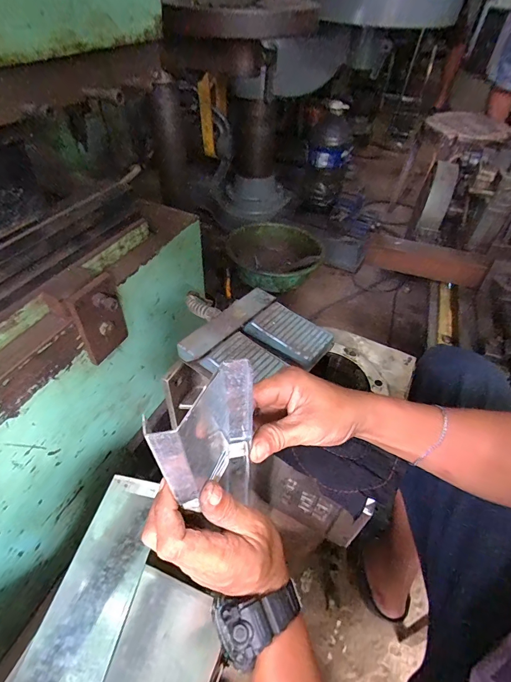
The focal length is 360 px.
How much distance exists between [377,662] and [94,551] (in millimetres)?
544

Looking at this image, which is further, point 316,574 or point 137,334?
point 316,574

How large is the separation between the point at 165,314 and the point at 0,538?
0.43m

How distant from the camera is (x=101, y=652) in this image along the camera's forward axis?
0.47 metres

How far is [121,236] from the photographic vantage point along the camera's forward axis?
58.1cm

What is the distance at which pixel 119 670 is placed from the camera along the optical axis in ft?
1.48

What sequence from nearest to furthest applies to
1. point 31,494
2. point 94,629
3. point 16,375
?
point 16,375
point 94,629
point 31,494

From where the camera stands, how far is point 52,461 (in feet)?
1.83

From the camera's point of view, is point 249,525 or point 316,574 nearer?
point 249,525

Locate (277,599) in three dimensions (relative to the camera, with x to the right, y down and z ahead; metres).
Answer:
(0.019, 0.214, 0.298)

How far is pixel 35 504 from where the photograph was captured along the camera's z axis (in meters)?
0.56

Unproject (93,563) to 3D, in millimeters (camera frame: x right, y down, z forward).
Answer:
(-239, 327, 529)

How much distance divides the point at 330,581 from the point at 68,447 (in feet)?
1.86

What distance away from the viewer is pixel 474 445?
1.119 feet

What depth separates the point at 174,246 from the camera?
0.68 m

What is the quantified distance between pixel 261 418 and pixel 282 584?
0.14 m

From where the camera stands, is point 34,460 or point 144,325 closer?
point 34,460

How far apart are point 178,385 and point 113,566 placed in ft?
0.97

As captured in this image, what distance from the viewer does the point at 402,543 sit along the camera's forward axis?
0.65m

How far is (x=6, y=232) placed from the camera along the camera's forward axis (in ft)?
1.43

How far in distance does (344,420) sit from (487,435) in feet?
0.47

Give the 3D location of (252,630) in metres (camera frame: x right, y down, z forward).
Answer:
(-0.002, 0.225, 0.279)

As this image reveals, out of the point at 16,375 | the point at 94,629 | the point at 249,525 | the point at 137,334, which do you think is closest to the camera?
the point at 249,525
